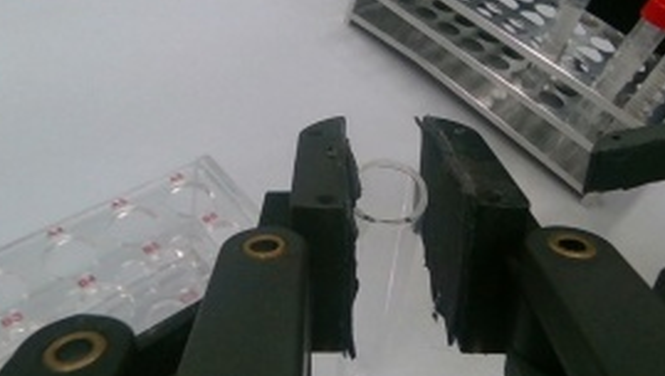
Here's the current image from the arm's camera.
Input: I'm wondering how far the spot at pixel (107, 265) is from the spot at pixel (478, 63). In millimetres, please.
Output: 291 millimetres
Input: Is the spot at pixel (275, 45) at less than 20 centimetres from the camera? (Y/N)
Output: N
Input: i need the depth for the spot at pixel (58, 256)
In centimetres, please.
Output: 19 centimetres
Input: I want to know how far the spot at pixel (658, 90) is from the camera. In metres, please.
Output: 0.34 metres
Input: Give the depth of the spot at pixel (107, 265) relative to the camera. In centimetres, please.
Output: 19 centimetres
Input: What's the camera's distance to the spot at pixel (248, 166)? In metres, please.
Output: 0.32 metres
